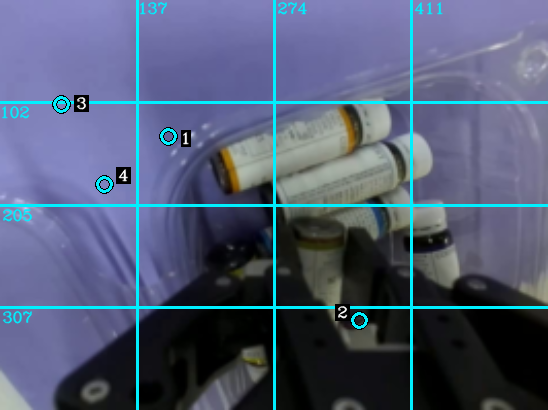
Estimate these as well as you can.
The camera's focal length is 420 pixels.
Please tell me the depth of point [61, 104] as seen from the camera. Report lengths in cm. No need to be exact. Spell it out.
sixteen centimetres

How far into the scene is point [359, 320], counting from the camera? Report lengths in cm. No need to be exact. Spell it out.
twenty-four centimetres

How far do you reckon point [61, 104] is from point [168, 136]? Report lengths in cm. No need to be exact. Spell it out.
four centimetres

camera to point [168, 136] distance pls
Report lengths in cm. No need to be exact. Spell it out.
eighteen centimetres

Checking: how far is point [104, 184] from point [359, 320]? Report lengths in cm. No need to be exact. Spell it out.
sixteen centimetres

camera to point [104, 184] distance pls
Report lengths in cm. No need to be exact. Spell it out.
eighteen centimetres

